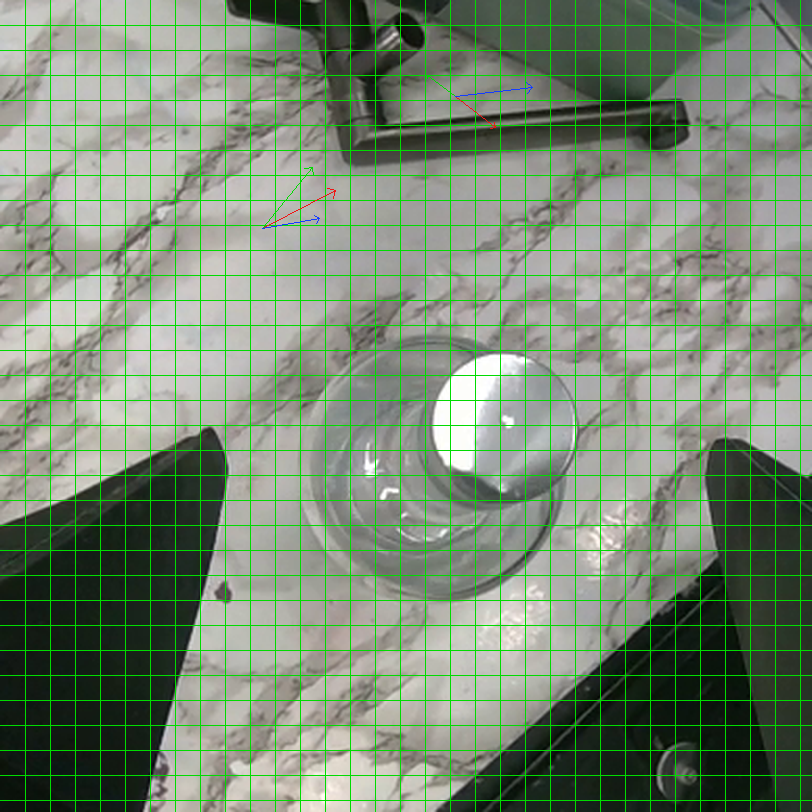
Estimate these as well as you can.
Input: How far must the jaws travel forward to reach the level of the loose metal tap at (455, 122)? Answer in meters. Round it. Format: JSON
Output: {"result_m": 0.28}
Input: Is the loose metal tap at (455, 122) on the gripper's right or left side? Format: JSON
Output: {"result": "left"}
